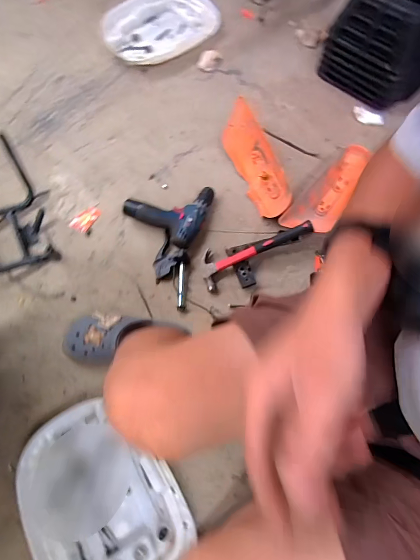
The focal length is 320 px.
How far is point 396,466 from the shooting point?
33.0 centimetres

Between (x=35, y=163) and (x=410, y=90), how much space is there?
101.8cm

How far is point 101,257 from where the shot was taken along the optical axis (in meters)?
0.79

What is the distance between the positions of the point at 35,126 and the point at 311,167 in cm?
78.5

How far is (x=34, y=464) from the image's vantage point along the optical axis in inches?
23.92

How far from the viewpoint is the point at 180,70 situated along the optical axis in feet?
3.14

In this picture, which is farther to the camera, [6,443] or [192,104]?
[192,104]

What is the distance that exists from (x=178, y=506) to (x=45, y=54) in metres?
1.25

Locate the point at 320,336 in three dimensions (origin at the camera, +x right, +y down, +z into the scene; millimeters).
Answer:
(70, 35, 201)

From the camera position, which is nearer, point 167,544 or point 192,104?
point 167,544

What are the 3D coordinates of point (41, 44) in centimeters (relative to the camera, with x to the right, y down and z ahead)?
(-52.3, -73.2, 100.6)

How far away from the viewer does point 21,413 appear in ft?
2.23

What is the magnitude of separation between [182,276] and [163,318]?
0.11 m

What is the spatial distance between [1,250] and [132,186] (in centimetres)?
35.1

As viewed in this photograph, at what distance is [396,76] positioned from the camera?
797mm

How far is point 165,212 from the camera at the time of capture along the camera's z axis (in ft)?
2.53

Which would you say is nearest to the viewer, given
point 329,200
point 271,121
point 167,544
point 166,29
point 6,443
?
point 167,544

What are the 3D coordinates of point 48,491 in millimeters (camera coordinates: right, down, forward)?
(-301, 395, 603)

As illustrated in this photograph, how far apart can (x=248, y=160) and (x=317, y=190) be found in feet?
0.66

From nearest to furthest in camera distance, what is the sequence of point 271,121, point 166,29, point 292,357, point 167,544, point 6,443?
point 292,357 → point 167,544 → point 6,443 → point 271,121 → point 166,29

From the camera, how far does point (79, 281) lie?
2.525 ft

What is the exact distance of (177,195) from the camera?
2.749 ft

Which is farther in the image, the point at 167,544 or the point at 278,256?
the point at 278,256
